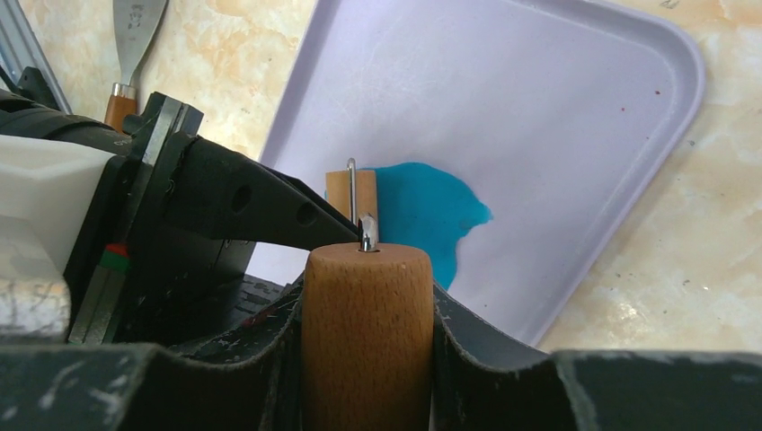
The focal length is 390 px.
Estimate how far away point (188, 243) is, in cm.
11.0
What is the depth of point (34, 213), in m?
0.07
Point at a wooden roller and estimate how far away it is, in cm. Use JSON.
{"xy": [368, 287], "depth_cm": 8.2}
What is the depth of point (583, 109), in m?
0.20
